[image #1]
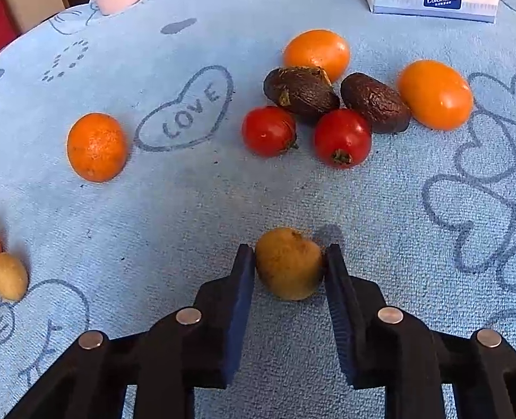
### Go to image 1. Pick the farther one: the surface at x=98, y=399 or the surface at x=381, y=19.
the surface at x=381, y=19

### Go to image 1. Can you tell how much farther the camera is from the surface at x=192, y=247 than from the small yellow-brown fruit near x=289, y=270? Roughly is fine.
3cm

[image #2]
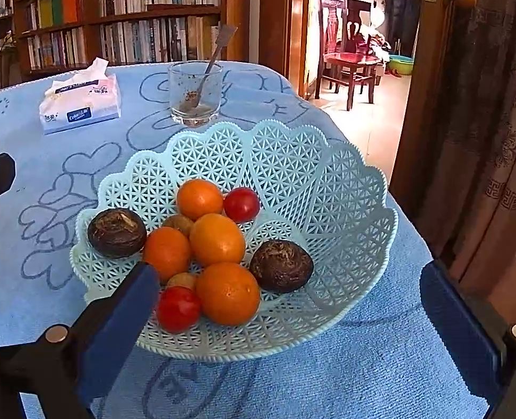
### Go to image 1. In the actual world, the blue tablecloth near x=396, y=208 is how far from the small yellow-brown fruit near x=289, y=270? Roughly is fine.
6cm

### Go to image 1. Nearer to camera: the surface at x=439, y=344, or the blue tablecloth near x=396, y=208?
the surface at x=439, y=344

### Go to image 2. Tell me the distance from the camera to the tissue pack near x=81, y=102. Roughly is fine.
40cm

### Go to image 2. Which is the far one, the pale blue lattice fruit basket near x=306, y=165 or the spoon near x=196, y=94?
the spoon

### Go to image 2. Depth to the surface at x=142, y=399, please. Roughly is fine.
16cm

